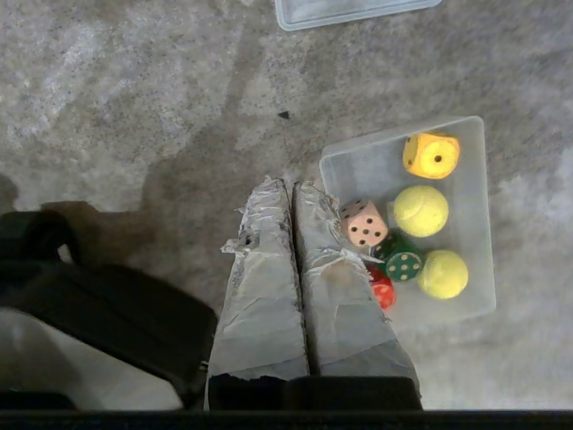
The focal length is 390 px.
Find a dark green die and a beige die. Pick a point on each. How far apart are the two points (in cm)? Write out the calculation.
Dark green die: pixel (396, 251), depth: about 50.0 cm
Beige die: pixel (364, 226), depth: about 48.4 cm
Difference across the image: about 5.7 cm
Depth difference = 50.0 - 48.4 = 1.6 cm
Total distance = sqrt(difference across the image^2 + depth difference^2) = sqrt(5.7^2 + 1.6^2) = 5.9 cm
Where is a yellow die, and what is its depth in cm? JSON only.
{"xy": [430, 153], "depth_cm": 44.1}
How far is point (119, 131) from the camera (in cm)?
50.5
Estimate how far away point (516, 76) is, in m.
0.456
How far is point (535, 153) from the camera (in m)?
0.493
